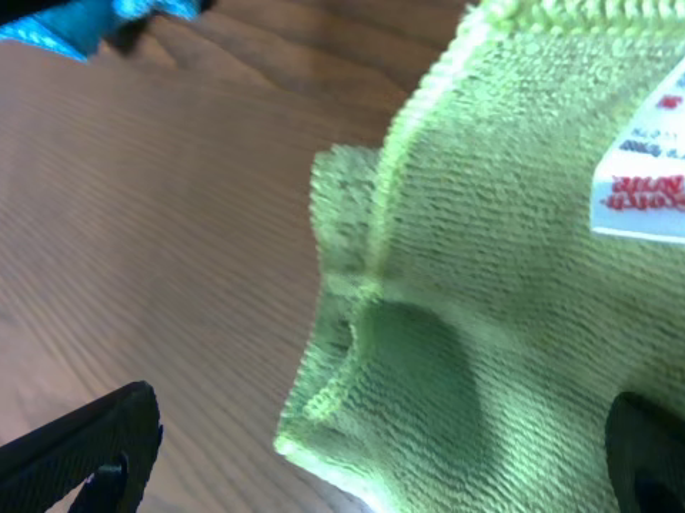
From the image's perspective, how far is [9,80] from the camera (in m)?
0.358

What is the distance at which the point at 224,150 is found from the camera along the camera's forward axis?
0.218 m

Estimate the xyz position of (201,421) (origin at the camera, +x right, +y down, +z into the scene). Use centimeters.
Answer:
(-6.1, 7.3, 20.9)

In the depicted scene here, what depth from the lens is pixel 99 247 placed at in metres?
0.269

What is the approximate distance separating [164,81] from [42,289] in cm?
15.4

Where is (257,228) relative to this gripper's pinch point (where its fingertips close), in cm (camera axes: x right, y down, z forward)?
(-4.3, -4.6, 10.7)

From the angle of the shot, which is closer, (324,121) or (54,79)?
(324,121)

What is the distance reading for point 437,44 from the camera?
16.1cm

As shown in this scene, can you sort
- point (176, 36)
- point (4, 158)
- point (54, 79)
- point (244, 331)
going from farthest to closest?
point (4, 158), point (54, 79), point (176, 36), point (244, 331)

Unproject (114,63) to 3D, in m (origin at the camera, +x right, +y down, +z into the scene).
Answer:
(-0.133, -0.113, 0.280)

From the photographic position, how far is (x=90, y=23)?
0.818 feet

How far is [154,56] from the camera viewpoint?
0.258 metres

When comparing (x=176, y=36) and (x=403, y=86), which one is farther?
(x=176, y=36)

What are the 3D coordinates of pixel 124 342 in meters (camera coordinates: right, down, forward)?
(-0.111, 0.044, 0.247)

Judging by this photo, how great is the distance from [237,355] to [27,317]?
0.187 metres

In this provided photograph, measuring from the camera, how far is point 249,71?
0.705 feet

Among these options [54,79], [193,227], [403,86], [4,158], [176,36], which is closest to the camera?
[403,86]

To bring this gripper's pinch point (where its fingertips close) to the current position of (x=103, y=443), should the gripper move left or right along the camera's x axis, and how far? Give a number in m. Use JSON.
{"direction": "left", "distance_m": 0.049}

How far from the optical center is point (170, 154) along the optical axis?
0.241m

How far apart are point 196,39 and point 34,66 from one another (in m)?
0.174

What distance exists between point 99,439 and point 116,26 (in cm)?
25.7

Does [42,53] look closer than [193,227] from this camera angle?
No

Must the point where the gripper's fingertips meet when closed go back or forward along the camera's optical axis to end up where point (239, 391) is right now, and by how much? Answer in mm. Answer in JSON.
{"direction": "forward", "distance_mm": 104}

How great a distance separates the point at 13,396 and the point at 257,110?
0.816ft

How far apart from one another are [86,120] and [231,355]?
0.187 m

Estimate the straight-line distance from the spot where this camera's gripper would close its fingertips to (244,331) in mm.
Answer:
116

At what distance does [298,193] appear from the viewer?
19.1cm
